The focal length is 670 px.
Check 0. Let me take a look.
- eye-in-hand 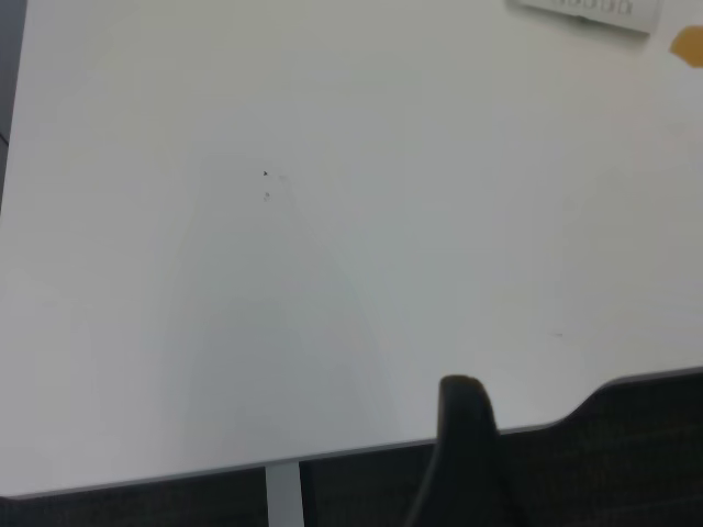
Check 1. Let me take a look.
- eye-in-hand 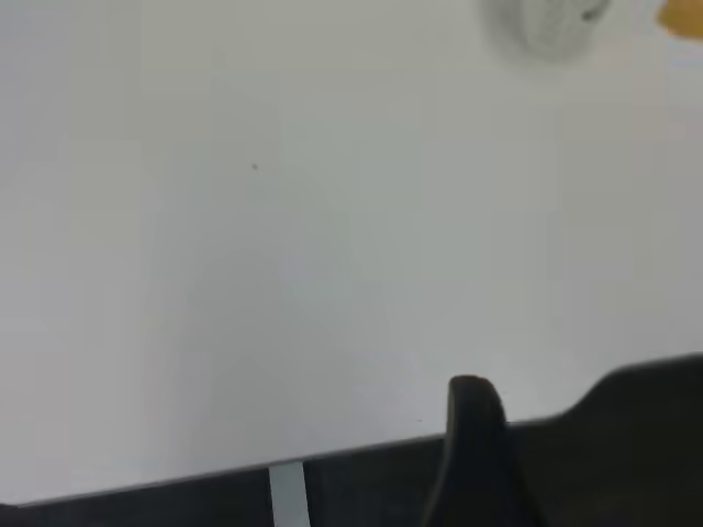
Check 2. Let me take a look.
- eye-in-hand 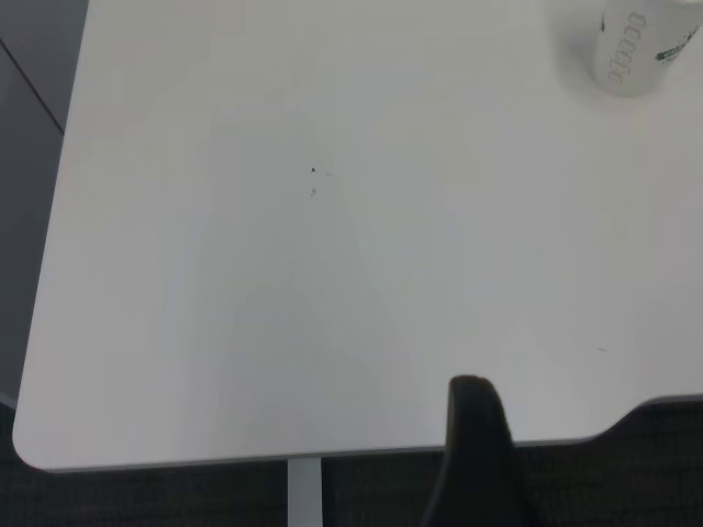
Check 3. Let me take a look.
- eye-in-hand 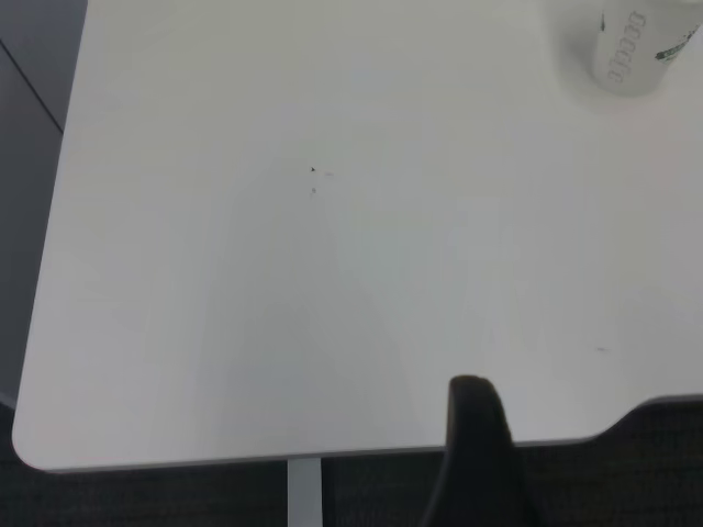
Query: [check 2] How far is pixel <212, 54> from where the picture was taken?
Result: 636 millimetres
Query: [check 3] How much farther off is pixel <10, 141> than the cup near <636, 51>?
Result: 520 millimetres
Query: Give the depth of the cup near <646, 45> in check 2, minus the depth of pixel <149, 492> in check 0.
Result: -898 millimetres
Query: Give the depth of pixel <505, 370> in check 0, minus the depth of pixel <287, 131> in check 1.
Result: -87 millimetres
